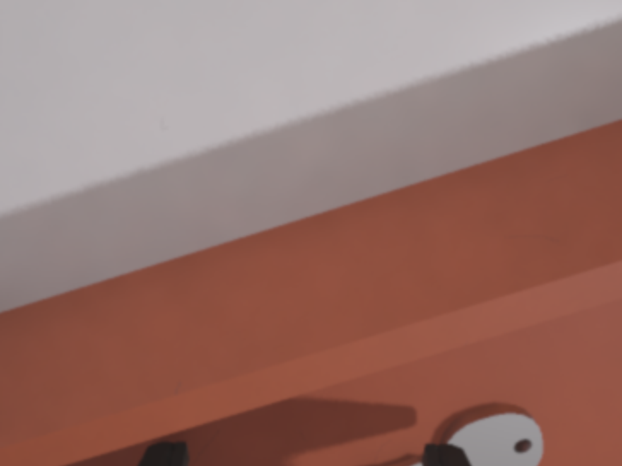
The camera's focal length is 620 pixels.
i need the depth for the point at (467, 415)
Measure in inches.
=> 4.9in
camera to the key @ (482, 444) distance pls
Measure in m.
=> 0.125m
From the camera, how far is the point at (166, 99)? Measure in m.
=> 0.096m
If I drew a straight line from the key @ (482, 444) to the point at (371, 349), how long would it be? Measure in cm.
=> 6.7cm
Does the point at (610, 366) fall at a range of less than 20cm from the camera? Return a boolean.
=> true
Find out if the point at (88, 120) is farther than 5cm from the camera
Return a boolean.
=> true
